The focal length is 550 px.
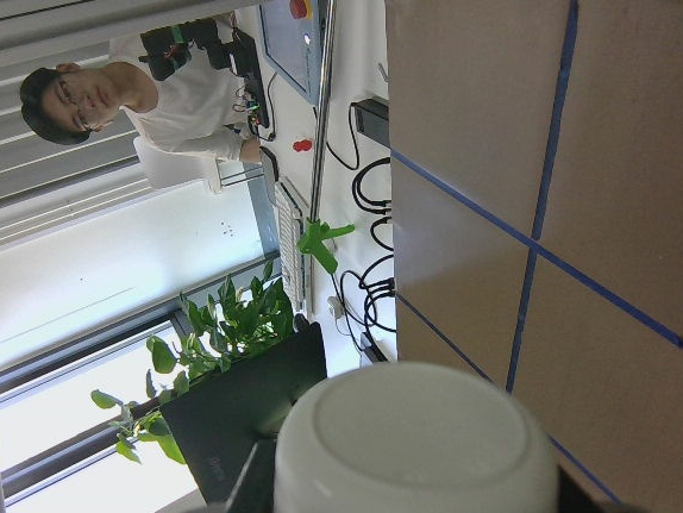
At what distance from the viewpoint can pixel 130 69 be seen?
4.823 ft

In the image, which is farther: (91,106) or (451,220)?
(91,106)

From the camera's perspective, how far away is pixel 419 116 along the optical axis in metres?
0.60

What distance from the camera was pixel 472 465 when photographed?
0.10m

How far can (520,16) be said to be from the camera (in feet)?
1.42

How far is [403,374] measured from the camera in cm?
12.9

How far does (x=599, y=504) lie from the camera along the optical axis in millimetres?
114

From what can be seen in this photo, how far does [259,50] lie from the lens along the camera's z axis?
111.3cm

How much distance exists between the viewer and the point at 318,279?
138.0 cm

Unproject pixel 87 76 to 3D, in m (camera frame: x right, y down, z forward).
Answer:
(-0.628, -0.445, 1.387)

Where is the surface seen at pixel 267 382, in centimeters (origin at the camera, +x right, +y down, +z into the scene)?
(-13.9, 23.6, 103.1)

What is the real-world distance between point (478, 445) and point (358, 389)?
1.16 inches

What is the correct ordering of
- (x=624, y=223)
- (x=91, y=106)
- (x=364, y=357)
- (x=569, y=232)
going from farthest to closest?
1. (x=91, y=106)
2. (x=364, y=357)
3. (x=569, y=232)
4. (x=624, y=223)

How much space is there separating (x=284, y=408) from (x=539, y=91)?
2.763 ft

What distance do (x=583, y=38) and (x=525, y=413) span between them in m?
0.36

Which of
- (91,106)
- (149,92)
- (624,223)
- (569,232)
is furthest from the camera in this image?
(149,92)

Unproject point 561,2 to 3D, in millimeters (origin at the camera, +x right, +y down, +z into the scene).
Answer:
(159, -184, 395)

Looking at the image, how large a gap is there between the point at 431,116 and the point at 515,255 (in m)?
0.17

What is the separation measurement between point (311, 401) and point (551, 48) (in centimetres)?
39.2

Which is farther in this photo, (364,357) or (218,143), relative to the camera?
(218,143)

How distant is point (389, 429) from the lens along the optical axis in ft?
0.36

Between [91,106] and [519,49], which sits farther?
[91,106]

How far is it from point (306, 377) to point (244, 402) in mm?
137
